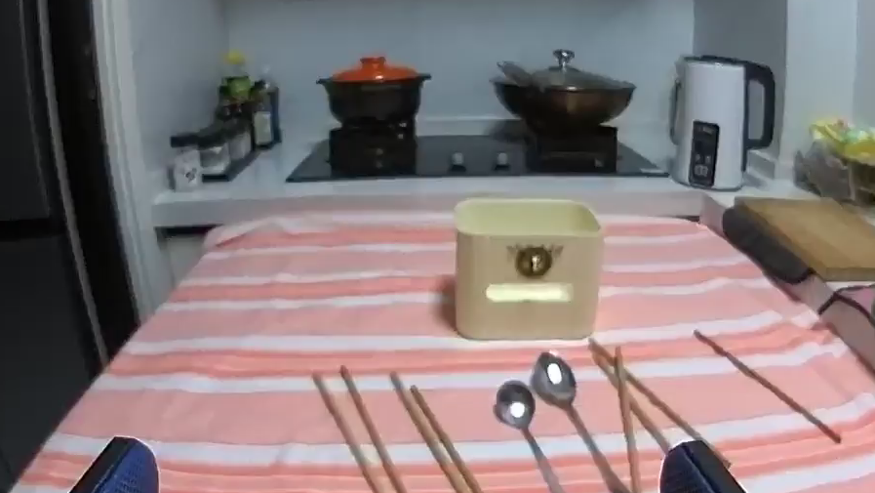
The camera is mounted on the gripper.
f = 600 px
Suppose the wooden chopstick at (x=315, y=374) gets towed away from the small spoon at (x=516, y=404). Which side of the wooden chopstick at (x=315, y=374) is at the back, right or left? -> Right.
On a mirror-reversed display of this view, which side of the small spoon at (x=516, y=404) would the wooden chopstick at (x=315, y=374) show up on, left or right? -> Right.
